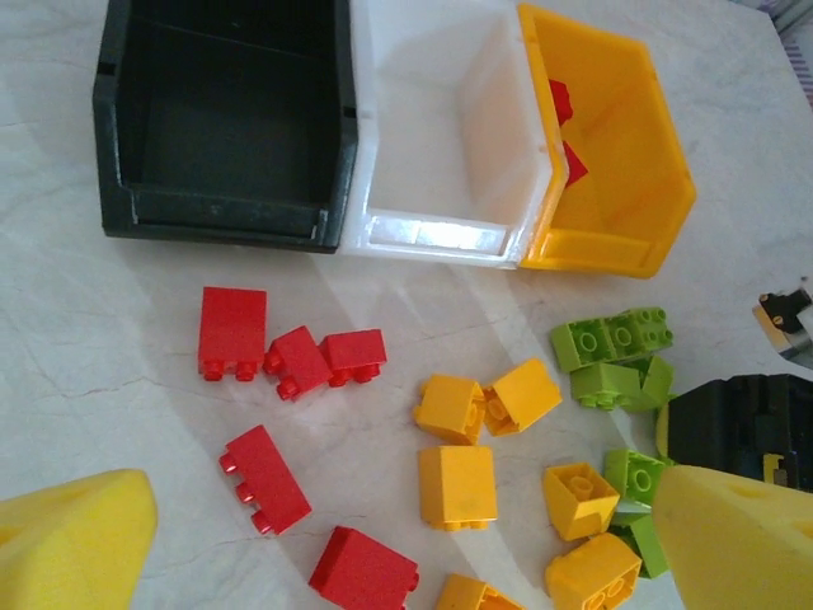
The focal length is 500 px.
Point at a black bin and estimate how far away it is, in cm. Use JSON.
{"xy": [224, 98], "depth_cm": 32.7}
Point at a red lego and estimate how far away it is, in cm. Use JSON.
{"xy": [269, 486], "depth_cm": 23.1}
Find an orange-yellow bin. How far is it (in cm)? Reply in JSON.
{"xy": [616, 221], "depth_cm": 39.8}
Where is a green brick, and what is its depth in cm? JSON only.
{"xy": [633, 473], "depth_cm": 31.7}
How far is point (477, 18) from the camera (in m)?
0.344
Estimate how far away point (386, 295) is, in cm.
32.2
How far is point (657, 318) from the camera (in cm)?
36.7
